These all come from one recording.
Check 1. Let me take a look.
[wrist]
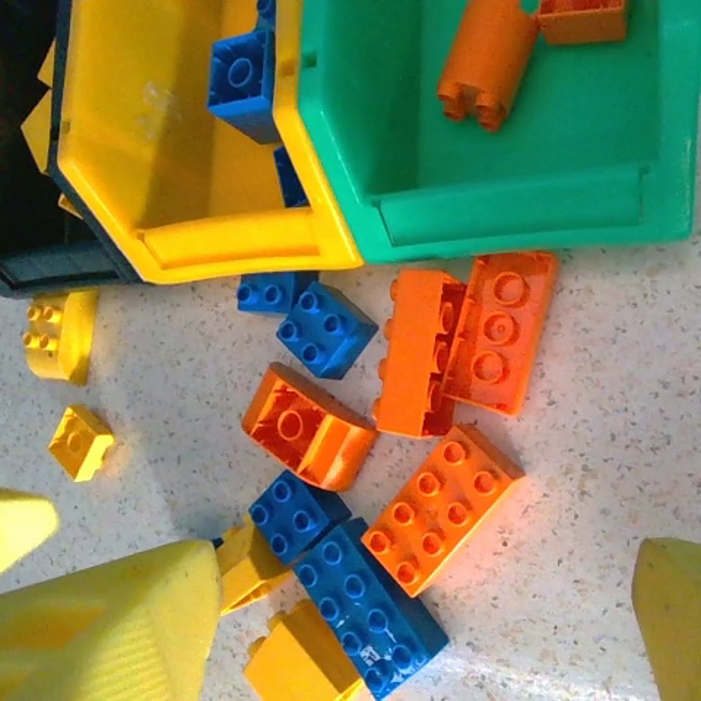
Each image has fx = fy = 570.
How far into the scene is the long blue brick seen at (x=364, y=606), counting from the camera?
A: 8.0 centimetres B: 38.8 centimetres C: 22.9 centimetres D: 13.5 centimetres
C: 22.9 centimetres
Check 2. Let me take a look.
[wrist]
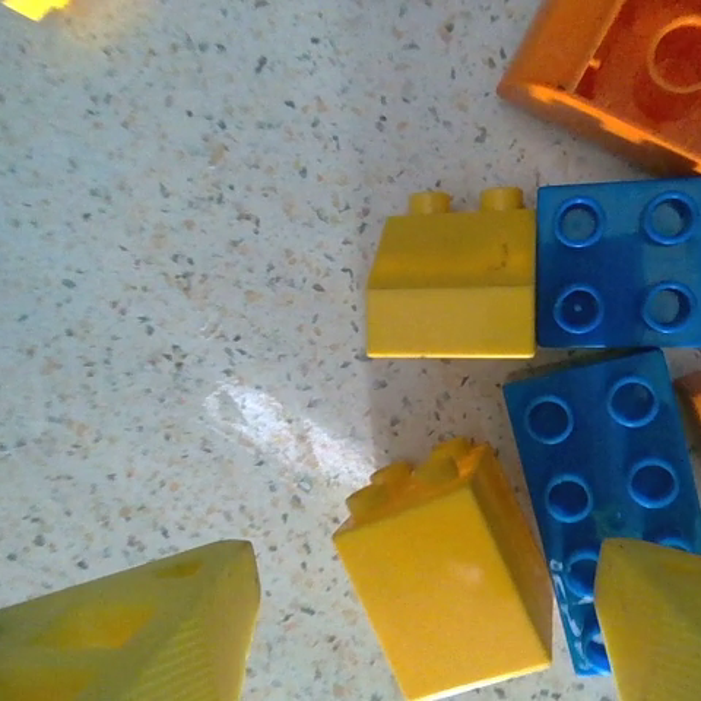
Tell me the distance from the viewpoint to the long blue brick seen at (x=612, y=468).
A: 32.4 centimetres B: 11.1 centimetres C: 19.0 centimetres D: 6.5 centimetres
B: 11.1 centimetres
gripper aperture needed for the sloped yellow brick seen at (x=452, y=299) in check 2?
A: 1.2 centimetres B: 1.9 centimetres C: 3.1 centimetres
C: 3.1 centimetres
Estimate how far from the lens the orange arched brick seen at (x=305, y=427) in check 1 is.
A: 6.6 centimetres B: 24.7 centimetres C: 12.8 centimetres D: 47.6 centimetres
B: 24.7 centimetres
